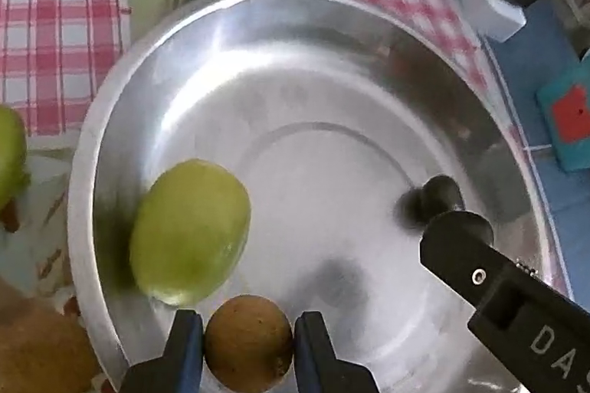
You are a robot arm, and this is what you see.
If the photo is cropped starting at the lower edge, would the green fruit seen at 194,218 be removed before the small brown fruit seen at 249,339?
no
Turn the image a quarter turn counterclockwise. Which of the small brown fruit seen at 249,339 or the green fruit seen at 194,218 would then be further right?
the small brown fruit
